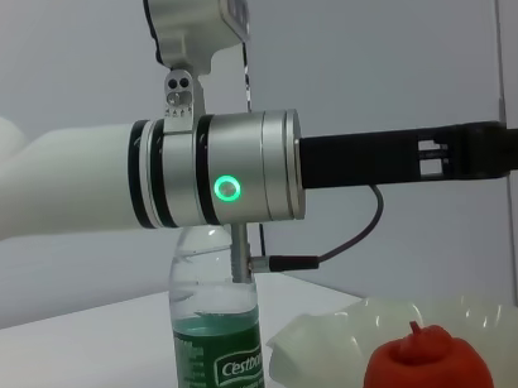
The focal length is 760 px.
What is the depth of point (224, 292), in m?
0.51
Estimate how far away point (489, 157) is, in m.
0.40
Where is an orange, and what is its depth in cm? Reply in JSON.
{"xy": [428, 369], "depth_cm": 48.6}
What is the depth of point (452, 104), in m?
0.70
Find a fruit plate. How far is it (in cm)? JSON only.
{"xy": [339, 338], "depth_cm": 60.6}
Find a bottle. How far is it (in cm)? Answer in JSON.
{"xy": [221, 357], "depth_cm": 50.5}
